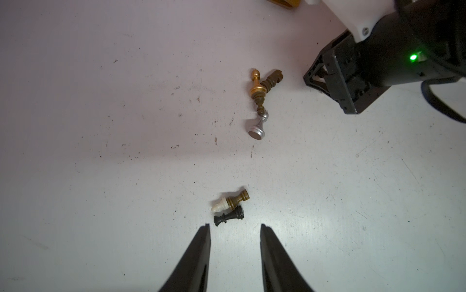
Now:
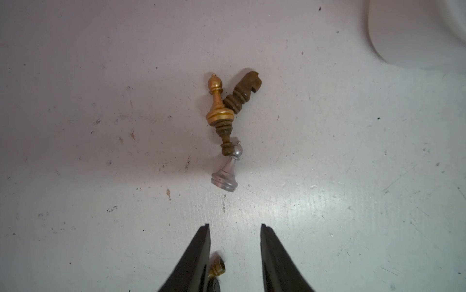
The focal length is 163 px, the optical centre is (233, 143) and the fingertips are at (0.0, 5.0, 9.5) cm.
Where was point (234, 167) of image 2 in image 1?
[262, 124]
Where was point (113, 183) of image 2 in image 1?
[179, 128]
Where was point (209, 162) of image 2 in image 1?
[245, 122]
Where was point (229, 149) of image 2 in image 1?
[261, 110]
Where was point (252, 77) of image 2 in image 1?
[278, 72]
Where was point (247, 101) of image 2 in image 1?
[274, 86]
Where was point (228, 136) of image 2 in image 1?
[261, 103]
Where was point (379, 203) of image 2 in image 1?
[353, 163]
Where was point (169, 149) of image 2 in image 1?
[220, 111]
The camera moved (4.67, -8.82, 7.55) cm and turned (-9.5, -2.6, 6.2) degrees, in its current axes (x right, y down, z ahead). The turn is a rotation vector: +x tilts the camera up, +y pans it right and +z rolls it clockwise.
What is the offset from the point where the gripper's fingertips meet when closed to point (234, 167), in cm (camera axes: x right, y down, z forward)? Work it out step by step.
In image 1: (262, 124)
Lens distortion: small
Corrected for the turn = (262, 124) rotated by (9.5, 2.6, -6.2) degrees = (267, 92)
Disparity in y = 92 - 167 = -75 px
Pixels from centre = 92 - 143 = -51 px
Depth = (focal length * move down - pixels from centre * move ahead) / disparity = (163 * (-8.82) - (-51) * 7.55) / (-75) = (-1437.66 - (-385.05)) / (-75) = -1052.61 / (-75) = 14.0 cm
Right of the camera = (x - centre x) * depth / focal length = (234 - 233) * 14.0 / 163 = 0.1 cm
Down from the camera = (y - centre y) * depth / focal length = (167 - 143) * 14.0 / 163 = 2.1 cm
From the fingertips = (right, down, depth) - fingertips = (0.1, 2.1, 14.0) - (0.0, 5.0, 9.5) = (0.1, -2.9, 4.5) cm
Between the fingers? no
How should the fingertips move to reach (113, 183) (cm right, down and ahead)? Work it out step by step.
In image 1: (179, 128)
Lens distortion: small
Corrected for the turn = (179, 128) rotated by (9.5, 2.6, -6.2) degrees = (183, 106)
Disparity in y = 106 - 183 = -77 px
Pixels from centre = 106 - 143 = -37 px
Depth = (focal length * move down - pixels from centre * move ahead) / disparity = (163 * (-8.82) - (-37) * 7.55) / (-77) = (-1437.66 - (-279.35)) / (-77) = -1158.31 / (-77) = 15.0 cm
Right of the camera ≈ -11.1 cm
Down from the camera ≈ 3.4 cm
From the fingertips = (right, down, depth) - fingertips = (-11.1, 3.4, 15.0) - (0.0, 5.0, 9.5) = (-11.1, -1.6, 5.5) cm
Between the fingers? no
